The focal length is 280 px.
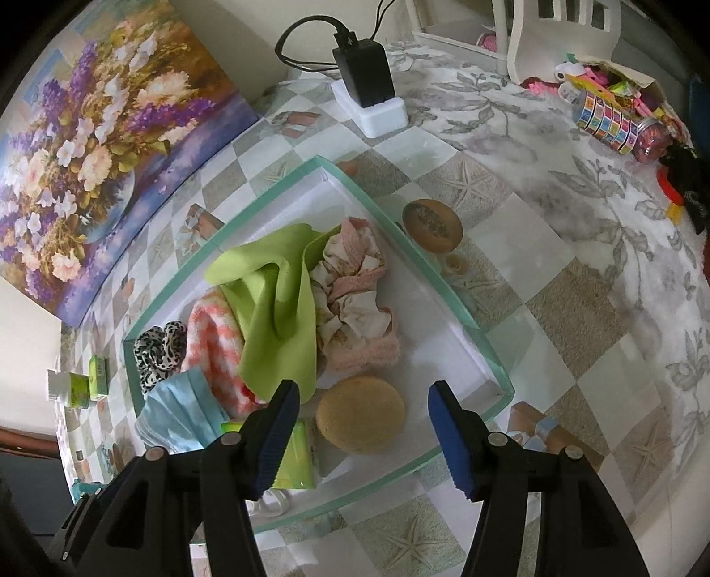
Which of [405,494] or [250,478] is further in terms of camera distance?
[405,494]

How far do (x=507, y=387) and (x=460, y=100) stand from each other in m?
0.303

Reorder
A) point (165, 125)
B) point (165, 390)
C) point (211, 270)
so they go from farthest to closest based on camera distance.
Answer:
point (165, 125) → point (211, 270) → point (165, 390)

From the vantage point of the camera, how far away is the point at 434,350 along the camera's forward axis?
0.544ft

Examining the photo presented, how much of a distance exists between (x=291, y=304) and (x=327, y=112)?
25.5cm

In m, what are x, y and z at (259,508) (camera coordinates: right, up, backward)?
(-0.077, -0.171, -0.155)

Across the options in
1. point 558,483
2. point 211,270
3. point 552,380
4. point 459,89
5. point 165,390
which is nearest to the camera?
point 558,483

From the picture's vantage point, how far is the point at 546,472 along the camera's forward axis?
0.176 ft

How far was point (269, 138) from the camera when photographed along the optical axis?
0.305 meters

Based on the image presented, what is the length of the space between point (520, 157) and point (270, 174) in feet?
0.829

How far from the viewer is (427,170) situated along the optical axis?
0.220 meters

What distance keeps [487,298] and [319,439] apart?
14.9 centimetres

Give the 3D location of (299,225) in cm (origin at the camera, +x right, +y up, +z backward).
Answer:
(-3.9, 4.6, -19.2)

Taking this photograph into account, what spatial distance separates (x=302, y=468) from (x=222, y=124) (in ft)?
1.429

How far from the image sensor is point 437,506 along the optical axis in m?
0.129

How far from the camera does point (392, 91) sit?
220 mm

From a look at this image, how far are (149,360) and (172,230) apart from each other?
0.194m

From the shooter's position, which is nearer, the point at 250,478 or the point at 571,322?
the point at 250,478

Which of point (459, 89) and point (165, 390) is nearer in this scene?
point (165, 390)

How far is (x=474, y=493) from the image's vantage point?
5.5 centimetres

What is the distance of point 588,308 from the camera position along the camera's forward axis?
14.3 cm

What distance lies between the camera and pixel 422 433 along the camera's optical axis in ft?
0.489

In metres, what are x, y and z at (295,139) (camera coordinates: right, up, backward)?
(-0.069, 0.176, -0.284)
